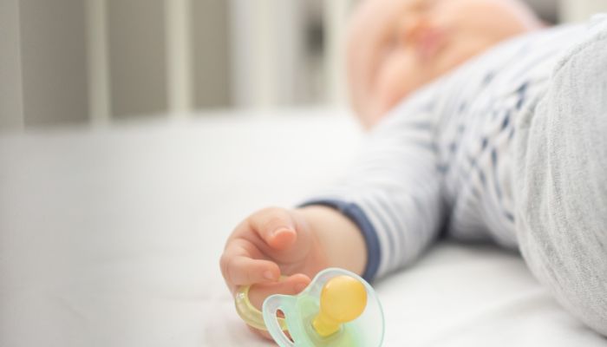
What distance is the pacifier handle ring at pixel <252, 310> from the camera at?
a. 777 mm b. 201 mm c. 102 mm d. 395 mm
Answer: d
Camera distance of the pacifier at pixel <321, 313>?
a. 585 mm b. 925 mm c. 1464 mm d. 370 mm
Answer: d
